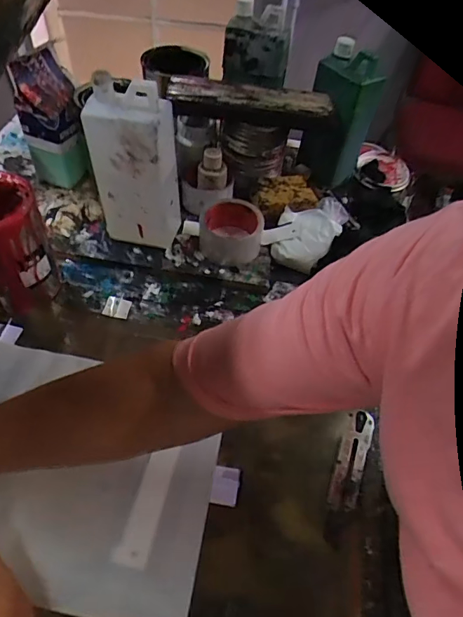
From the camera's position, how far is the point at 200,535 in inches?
17.28

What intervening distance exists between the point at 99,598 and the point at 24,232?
0.384 metres

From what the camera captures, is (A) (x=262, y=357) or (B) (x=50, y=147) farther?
(B) (x=50, y=147)

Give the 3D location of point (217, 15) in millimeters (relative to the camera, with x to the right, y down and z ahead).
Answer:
(-60, -1292, 1984)

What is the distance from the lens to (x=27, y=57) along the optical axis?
638mm

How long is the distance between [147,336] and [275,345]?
298 mm

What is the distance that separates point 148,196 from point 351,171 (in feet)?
1.285

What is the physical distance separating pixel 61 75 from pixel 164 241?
0.283 metres

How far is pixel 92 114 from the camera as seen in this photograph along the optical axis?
522mm

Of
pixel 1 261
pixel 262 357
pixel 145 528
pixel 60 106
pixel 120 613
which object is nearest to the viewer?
pixel 262 357

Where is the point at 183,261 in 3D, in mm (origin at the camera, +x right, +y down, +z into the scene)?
(-70, -68, 658)

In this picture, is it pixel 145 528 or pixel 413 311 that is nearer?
pixel 413 311

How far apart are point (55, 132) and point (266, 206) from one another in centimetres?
32.6

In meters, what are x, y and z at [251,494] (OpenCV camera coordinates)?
(0.027, 0.252, 0.610)

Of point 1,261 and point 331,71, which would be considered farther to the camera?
point 331,71

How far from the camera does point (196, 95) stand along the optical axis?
2.185 feet

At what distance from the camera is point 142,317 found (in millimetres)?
598

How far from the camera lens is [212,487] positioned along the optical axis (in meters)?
0.462

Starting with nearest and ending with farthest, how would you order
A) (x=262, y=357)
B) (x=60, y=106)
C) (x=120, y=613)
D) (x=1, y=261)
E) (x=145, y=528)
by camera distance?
(x=262, y=357) < (x=120, y=613) < (x=145, y=528) < (x=1, y=261) < (x=60, y=106)

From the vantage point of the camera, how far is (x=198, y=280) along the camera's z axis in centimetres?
64.2

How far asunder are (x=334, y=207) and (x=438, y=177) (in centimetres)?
87.4

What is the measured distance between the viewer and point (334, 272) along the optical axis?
0.303m

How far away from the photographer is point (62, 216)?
702 mm
